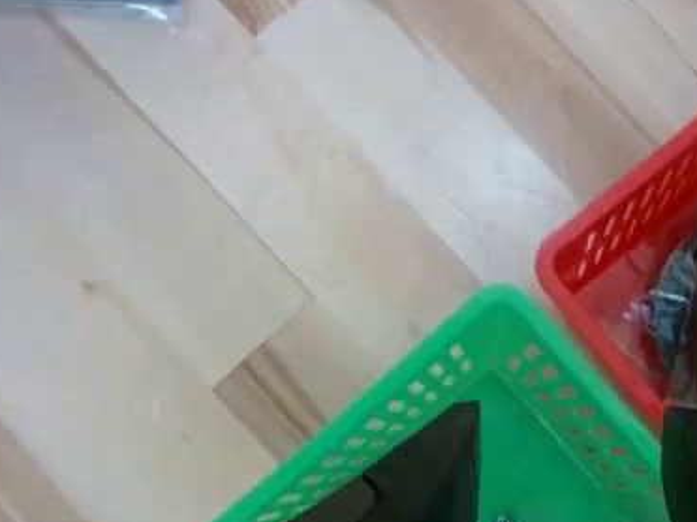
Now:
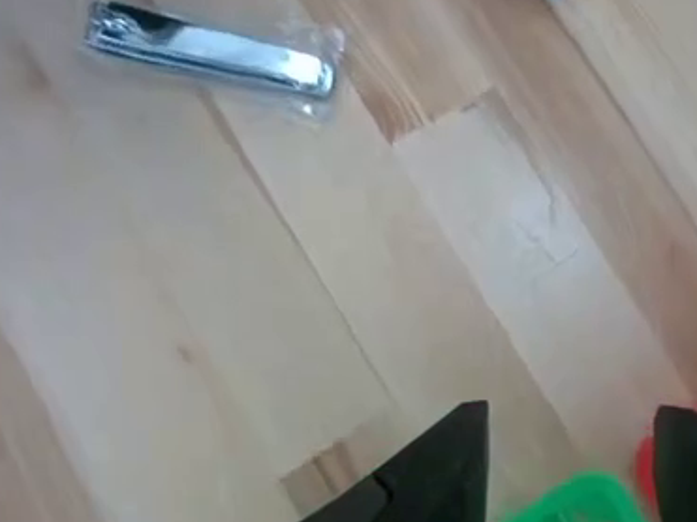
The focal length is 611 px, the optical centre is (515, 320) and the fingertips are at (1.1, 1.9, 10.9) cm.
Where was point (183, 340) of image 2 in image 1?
[87, 277]
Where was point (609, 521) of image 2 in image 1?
[521, 332]
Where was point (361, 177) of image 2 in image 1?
[231, 75]
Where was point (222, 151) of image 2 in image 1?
[81, 73]
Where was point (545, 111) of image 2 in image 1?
out of view
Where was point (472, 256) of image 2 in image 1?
[362, 133]
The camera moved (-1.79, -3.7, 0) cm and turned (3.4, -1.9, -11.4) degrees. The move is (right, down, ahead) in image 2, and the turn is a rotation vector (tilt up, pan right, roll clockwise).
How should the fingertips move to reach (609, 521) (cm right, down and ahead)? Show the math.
Same point in image 1: (521, 332)
Lens distortion: small
Without the rotation = (521, 332) rotated by (-3.4, 1.9, 11.4) degrees = (535, 371)
Shift in y = 371 - 521 = -150 px
Pixels from centre = 371 - 320 = 51 px
Depth = (focal length · move down - pixels from centre · move ahead) / shift = (611 · (-3.7) - 51 · 0) / (-150) = (-2260.7 - 0) / (-150) = -2260.7 / (-150) = 15.1 cm
Right of the camera = (x - centre x) · depth / focal length = (609 - 515) · 15.1 / 611 = 2.3 cm
Down from the camera = (y - centre y) · depth / focal length = (521 - 320) · 15.1 / 611 = 5.0 cm
From the fingertips = (right, down, depth) - fingertips = (2.3, 5.0, 15.1) - (1.1, 1.9, 10.9) = (1.2, 3.1, 4.2) cm
If I closed now, would that point be between the fingertips? no
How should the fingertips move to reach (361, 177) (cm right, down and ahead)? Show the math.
Same point in image 1: (231, 75)
Lens distortion: small
Without the rotation = (231, 75) rotated by (-3.4, 1.9, 11.4) degrees = (310, 72)
Shift in y = 72 - 177 = -105 px
Pixels from centre = 72 - 320 = -248 px
Depth = (focal length · move down - pixels from centre · move ahead) / shift = (611 · (-3.7) - (-248) · 0) / (-105) = (-2260.7 - 0) / (-105) = -2260.7 / (-105) = 21.5 cm
Right of the camera = (x - centre x) · depth / focal length = (361 - 515) · 21.5 / 611 = -5.4 cm
Down from the camera = (y - centre y) · depth / focal length = (177 - 320) · 21.5 / 611 = -5.0 cm
From the fingertips = (right, down, depth) - fingertips = (-5.4, -5.0, 21.5) - (1.1, 1.9, 10.9) = (-6.5, -6.9, 10.6) cm
If I closed now, would that point be between the fingertips? no
